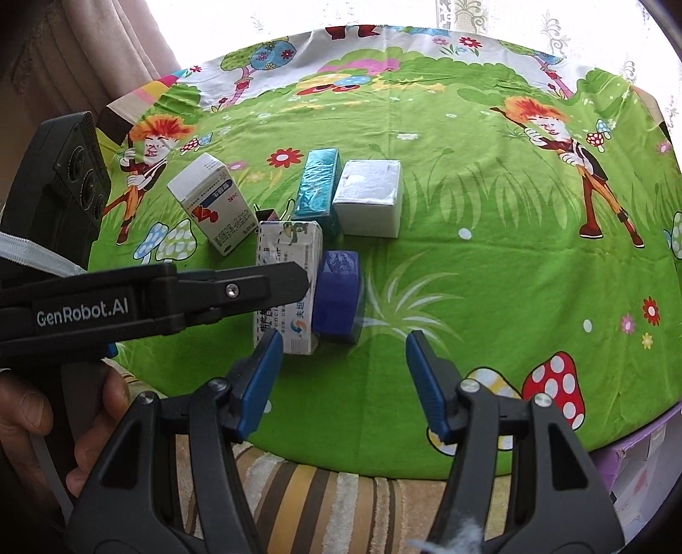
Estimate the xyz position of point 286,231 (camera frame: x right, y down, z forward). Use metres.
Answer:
(-0.032, -0.019, 0.142)

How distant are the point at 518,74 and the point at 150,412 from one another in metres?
0.566

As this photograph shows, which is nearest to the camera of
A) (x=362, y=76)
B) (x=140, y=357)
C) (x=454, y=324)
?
(x=454, y=324)

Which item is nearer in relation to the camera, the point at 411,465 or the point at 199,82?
the point at 411,465

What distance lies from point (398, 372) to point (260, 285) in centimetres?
9.3

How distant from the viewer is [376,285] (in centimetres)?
16.9

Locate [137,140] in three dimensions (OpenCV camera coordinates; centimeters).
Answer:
(-35.5, -21.3, 30.5)

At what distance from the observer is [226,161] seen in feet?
0.892

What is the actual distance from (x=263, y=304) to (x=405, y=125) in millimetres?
240

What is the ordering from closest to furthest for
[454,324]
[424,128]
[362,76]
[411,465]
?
[411,465], [454,324], [424,128], [362,76]

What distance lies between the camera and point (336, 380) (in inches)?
5.69

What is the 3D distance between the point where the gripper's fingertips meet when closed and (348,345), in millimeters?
27

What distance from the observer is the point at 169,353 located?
167mm

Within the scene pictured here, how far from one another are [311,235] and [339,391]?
0.091 metres

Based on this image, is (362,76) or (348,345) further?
(362,76)

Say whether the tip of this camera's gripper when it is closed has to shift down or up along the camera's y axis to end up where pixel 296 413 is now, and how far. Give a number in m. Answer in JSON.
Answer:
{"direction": "down", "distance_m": 0.052}

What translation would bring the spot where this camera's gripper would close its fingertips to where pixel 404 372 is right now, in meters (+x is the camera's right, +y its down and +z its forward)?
(0.033, 0.026, 0.011)

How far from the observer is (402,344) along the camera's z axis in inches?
5.84

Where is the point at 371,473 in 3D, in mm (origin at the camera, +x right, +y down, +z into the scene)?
(15, 118, 114)

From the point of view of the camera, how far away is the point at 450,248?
0.564ft

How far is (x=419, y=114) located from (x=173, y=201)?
0.305 meters

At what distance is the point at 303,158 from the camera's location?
0.803ft

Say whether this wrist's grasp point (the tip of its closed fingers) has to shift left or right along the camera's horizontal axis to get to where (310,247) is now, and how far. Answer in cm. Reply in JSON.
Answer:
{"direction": "left", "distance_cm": 2.0}

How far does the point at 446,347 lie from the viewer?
0.142 m

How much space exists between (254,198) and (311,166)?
0.240 ft

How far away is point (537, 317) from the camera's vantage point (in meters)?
0.137
